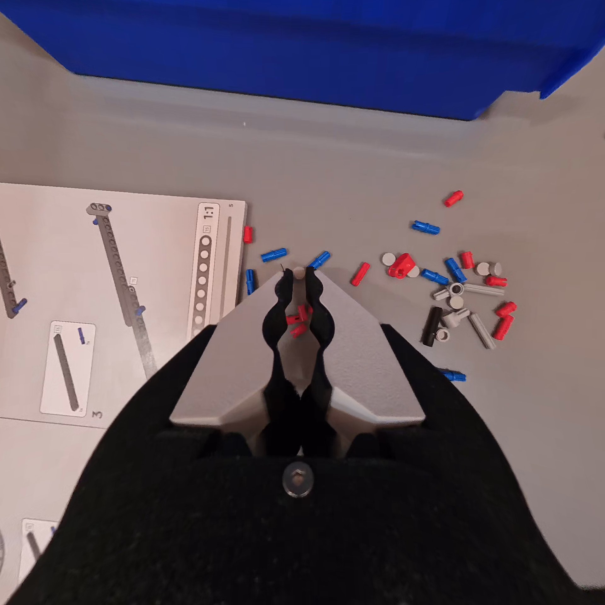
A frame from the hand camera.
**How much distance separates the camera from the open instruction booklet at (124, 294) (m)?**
0.158 m

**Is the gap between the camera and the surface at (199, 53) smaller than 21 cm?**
Yep

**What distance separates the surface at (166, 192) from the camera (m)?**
0.163 m

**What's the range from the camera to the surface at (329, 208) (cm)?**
15.9 cm

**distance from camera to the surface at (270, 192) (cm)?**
16.1 cm

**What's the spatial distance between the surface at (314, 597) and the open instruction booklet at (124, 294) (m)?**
0.172 m

